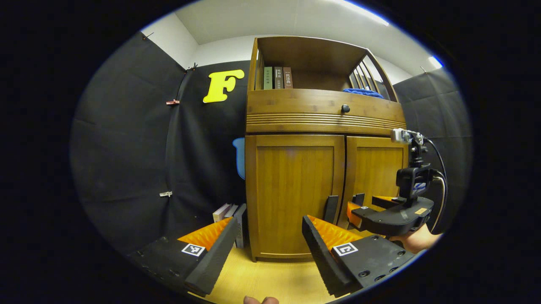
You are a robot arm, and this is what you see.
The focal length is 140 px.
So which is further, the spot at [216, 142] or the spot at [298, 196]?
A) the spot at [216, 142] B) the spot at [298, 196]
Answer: A
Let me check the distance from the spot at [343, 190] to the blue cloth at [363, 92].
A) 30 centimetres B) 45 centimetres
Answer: B
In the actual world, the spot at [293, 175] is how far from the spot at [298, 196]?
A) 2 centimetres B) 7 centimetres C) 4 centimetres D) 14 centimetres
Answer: B
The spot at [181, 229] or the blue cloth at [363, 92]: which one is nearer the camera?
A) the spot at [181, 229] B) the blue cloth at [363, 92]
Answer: B
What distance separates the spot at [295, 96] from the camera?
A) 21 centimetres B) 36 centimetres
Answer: B
